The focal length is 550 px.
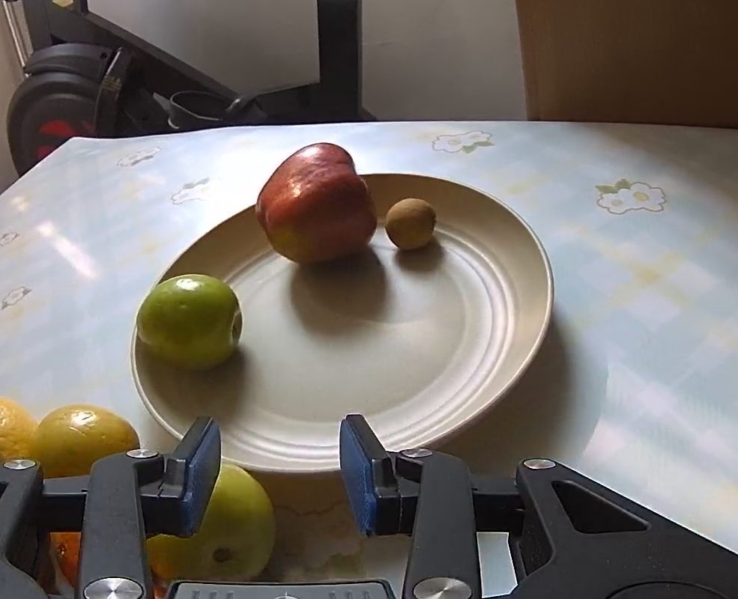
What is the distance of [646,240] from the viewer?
28.1 cm

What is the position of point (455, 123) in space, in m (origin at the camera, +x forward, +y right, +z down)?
(0.429, 0.072, -0.138)

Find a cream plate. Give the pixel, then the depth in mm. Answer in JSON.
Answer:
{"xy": [455, 344], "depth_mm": 245}

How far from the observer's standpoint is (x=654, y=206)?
0.30 metres

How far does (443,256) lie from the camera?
0.950 ft

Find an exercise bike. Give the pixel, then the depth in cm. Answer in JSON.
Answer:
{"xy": [184, 73], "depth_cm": 84.4}

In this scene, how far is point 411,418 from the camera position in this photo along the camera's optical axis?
21.9 centimetres

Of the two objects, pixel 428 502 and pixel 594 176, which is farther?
pixel 594 176

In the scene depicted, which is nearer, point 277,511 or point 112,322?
point 277,511

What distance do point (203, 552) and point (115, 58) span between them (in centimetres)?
92.6

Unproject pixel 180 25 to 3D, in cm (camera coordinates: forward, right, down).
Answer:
(107.6, -39.5, -60.6)

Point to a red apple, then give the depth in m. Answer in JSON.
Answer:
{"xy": [316, 200], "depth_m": 0.267}

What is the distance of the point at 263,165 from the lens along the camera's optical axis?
42.9 centimetres

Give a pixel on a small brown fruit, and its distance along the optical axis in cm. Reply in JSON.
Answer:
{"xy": [410, 224], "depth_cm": 29.1}

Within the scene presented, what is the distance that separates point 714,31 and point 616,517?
0.43 m

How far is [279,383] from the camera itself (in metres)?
0.25

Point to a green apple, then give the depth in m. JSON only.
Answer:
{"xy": [189, 320], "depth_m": 0.235}

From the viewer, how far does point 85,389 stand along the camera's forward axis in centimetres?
27.0

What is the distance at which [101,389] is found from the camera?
26.8 centimetres

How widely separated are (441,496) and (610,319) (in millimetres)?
191

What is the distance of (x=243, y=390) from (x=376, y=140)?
0.25 meters

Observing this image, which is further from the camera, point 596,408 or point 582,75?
point 582,75
